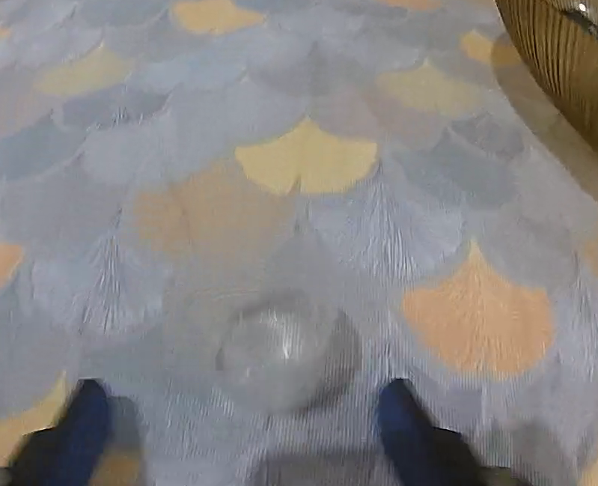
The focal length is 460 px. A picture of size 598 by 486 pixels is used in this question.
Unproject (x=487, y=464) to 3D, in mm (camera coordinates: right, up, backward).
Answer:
(54, -60, -110)

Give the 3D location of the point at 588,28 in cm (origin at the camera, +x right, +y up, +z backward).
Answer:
(20.2, 14.5, -24.4)

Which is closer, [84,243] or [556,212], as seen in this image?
[84,243]

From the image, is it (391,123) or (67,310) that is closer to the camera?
(67,310)

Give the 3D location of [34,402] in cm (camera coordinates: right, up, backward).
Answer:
(-7.7, -4.7, -11.4)

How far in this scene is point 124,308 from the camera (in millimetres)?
136

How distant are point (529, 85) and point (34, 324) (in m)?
0.277

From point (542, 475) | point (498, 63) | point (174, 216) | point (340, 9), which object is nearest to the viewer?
point (542, 475)

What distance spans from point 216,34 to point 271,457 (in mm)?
230

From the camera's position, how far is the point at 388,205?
16.8 cm

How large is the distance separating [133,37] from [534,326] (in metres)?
0.253

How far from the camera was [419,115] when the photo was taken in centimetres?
20.6

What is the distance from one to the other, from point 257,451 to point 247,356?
29 millimetres

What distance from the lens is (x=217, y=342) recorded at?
13.1 cm

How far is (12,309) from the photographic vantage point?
5.23 inches

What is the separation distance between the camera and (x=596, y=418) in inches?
4.61

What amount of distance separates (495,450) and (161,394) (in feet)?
0.316

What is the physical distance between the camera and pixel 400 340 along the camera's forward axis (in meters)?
0.134

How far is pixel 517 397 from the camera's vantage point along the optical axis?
0.402 feet

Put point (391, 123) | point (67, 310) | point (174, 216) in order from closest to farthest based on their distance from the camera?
point (67, 310) → point (174, 216) → point (391, 123)

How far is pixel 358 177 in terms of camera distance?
0.580ft

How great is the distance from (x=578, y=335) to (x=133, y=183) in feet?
0.570

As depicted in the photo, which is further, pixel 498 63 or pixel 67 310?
pixel 498 63
